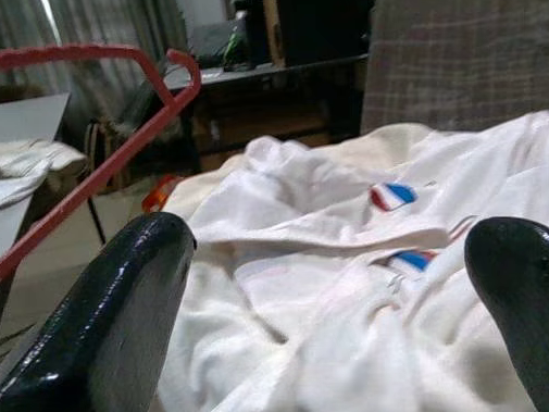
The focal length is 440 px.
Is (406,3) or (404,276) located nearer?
(404,276)

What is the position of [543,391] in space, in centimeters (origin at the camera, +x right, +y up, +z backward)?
(4.9, -3.4, -7.8)

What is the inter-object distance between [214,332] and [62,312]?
16.0 centimetres

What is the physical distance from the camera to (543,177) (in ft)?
0.688

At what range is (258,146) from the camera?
1.187ft

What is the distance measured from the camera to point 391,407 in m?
0.117

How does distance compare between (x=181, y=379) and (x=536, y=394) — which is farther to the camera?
(x=181, y=379)

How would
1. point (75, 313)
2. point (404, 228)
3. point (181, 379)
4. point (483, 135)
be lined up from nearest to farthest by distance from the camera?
1. point (75, 313)
2. point (181, 379)
3. point (404, 228)
4. point (483, 135)

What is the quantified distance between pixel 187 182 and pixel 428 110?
0.328m

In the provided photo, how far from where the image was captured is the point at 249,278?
25.0 cm

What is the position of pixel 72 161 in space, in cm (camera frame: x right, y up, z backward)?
(-29.3, 6.5, -65.3)

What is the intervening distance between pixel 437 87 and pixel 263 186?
1.110 feet

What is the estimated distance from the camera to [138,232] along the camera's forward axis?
0.286 ft

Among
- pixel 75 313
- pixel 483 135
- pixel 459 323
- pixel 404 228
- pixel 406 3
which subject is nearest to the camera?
pixel 75 313

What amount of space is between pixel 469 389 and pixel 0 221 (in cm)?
49.9

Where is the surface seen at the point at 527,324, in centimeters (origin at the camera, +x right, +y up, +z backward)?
(4.8, -2.2, -8.0)

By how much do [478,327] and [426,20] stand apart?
498mm

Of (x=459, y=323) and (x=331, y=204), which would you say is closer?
(x=459, y=323)

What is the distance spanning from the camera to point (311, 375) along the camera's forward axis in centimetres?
13.8

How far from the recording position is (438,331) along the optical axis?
0.139 m

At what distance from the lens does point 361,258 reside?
26.8 centimetres

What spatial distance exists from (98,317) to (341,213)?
0.256 metres

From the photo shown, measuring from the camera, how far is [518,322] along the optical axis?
8.4 centimetres
